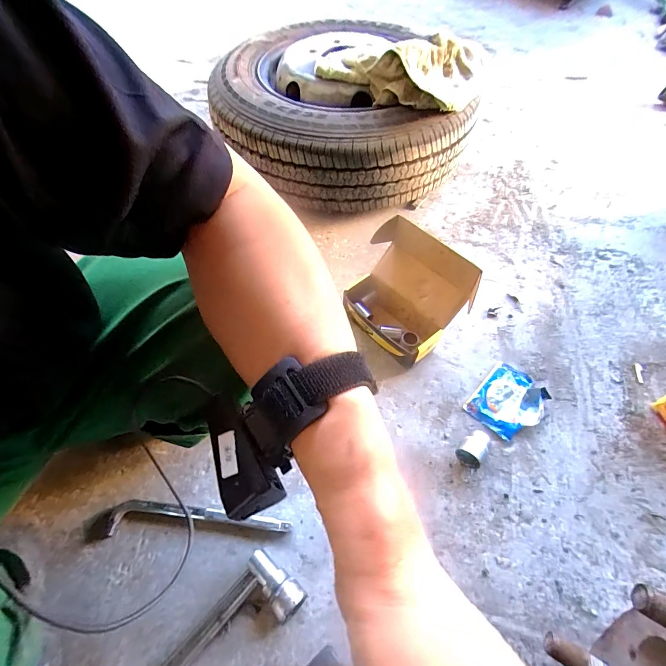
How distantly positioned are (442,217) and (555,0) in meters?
1.45

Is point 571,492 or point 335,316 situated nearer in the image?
point 335,316

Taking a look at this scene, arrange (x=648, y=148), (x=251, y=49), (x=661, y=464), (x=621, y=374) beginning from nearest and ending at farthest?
1. (x=661, y=464)
2. (x=621, y=374)
3. (x=251, y=49)
4. (x=648, y=148)

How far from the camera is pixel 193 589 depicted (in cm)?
45.5

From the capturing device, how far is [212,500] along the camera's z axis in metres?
0.51

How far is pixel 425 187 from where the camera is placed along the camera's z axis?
0.80 m

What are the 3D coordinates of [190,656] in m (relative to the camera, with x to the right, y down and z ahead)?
(-0.167, 0.381, 0.416)

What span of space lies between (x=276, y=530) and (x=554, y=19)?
208.7cm

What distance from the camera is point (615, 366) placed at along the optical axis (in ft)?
2.05

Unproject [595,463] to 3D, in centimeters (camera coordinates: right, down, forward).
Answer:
(39.9, 19.8, 53.8)

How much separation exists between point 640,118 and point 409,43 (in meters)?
0.96

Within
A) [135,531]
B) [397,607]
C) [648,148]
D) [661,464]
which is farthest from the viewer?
[648,148]

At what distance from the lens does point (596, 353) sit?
63.8 centimetres

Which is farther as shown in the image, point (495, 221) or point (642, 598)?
point (495, 221)

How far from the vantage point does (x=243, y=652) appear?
1.371 ft

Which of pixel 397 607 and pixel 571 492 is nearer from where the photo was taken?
pixel 397 607

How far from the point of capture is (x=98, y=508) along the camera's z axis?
1.653 feet

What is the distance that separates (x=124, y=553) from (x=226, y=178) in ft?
1.70

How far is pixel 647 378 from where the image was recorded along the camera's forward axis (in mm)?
612

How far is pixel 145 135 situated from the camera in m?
0.17

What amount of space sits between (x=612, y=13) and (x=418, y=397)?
6.475 feet

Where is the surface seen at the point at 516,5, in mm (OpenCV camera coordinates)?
(771, -1372, 1483)

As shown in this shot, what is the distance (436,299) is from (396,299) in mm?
73
